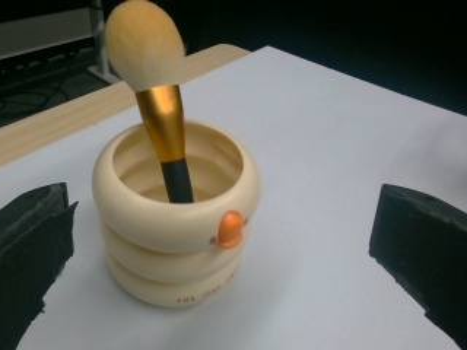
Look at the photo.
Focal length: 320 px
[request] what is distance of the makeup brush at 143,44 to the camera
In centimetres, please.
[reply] 17.6
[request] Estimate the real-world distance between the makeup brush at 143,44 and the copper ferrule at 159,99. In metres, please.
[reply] 0.032
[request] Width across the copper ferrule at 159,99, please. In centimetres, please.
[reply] 2.4
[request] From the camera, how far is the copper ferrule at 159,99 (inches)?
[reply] 7.4
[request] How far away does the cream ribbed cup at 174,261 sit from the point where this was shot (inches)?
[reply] 7.1
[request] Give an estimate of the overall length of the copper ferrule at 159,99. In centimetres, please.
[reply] 4.5
